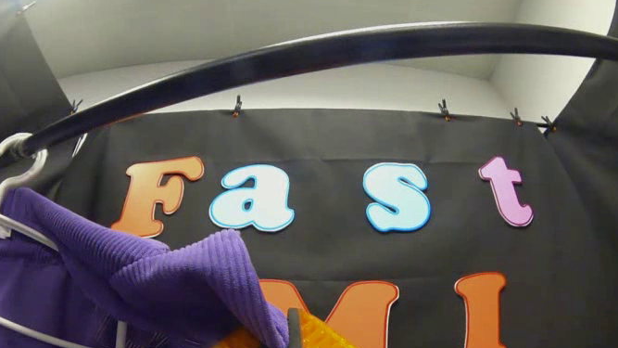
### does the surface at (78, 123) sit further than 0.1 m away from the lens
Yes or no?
Yes

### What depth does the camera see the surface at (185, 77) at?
0.150 m

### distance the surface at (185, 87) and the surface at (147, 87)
0.027 m

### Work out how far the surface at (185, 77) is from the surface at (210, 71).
0.016 m

